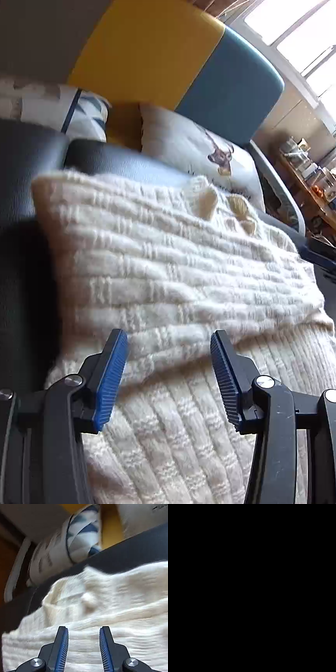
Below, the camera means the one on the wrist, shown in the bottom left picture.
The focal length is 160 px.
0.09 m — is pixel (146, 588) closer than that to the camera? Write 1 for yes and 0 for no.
0
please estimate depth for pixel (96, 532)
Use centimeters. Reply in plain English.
The distance from the camera to pixel (96, 532) is 57 cm.
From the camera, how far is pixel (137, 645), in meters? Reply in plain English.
The depth of pixel (137, 645) is 0.14 m.
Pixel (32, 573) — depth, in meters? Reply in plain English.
From the viewpoint of this photo, pixel (32, 573) is 0.78 m away.
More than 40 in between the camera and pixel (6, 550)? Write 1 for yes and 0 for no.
1
